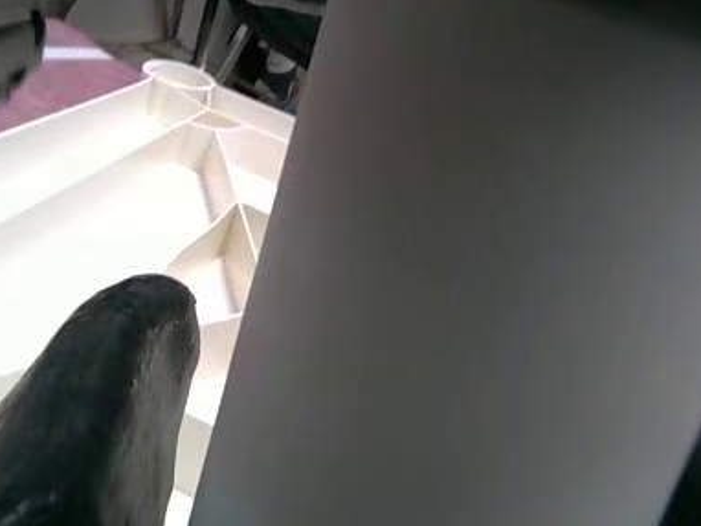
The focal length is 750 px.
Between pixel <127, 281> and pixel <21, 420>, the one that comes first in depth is pixel <21, 420>.
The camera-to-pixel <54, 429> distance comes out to 0.060 m.
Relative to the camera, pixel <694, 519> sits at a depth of 0.063 m.
